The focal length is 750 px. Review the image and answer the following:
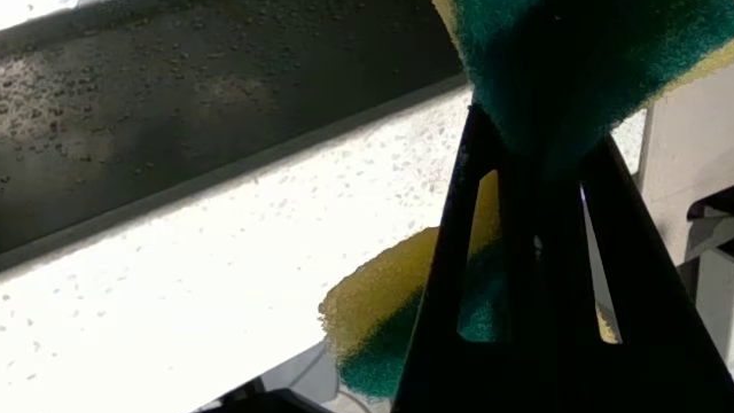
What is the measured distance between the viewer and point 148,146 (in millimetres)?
330

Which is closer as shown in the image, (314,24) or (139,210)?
(139,210)

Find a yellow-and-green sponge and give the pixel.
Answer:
(579, 7)

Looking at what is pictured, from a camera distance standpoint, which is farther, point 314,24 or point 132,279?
point 314,24

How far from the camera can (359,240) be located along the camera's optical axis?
0.343m

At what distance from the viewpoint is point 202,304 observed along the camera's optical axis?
1.034 ft

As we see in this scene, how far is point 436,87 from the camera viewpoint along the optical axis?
1.117 ft

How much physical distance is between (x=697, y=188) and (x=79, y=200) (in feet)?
1.195

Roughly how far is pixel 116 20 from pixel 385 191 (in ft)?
0.704

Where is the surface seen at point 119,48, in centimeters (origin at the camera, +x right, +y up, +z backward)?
(-13.2, 8.6, -41.8)

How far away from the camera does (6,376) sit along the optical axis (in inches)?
11.30

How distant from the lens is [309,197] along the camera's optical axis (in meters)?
0.318

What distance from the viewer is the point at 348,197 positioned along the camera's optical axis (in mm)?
328

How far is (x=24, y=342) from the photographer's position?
0.285 m

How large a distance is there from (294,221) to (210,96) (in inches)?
3.18

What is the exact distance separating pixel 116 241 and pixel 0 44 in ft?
0.676

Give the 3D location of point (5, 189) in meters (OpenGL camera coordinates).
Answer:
(-0.142, 0.008, -0.317)
